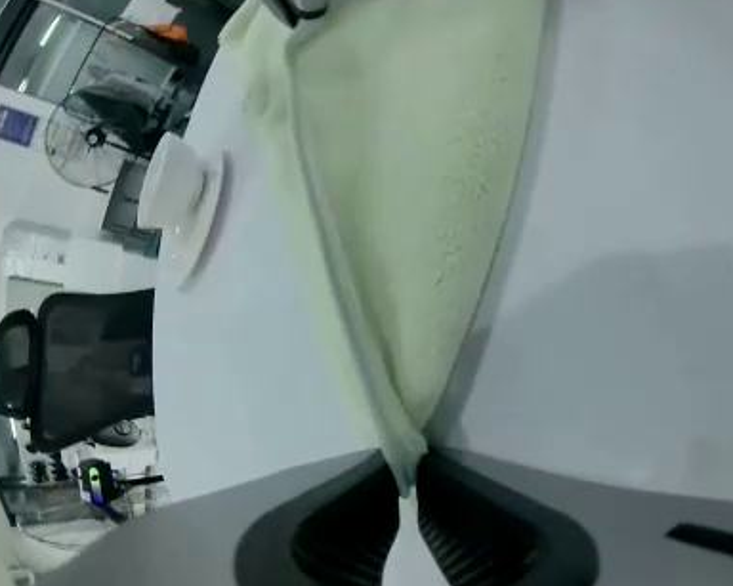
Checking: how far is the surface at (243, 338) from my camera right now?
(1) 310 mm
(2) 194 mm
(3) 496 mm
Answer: 2
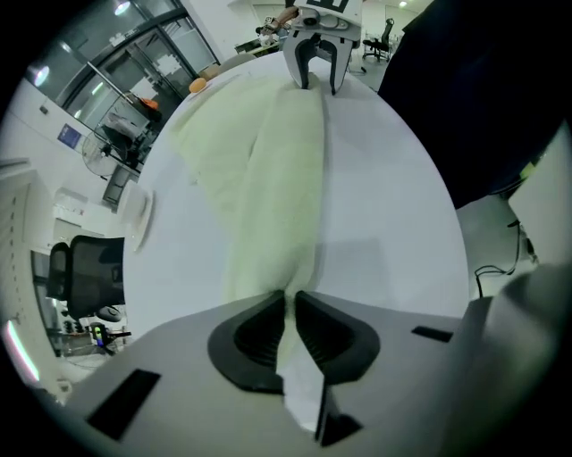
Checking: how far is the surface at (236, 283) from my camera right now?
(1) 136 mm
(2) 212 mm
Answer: 1
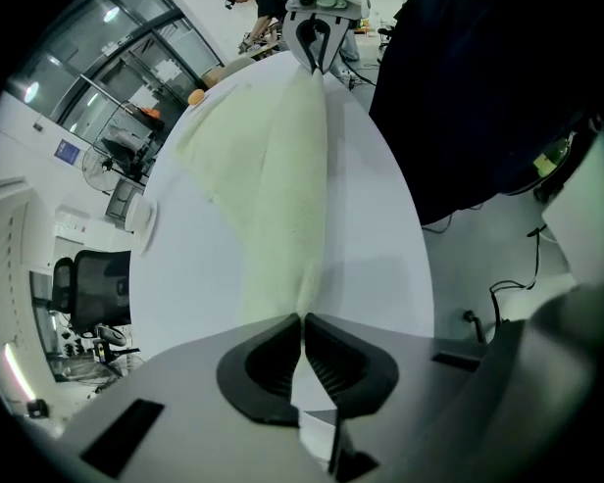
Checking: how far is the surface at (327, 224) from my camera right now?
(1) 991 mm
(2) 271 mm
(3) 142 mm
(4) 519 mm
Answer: 3
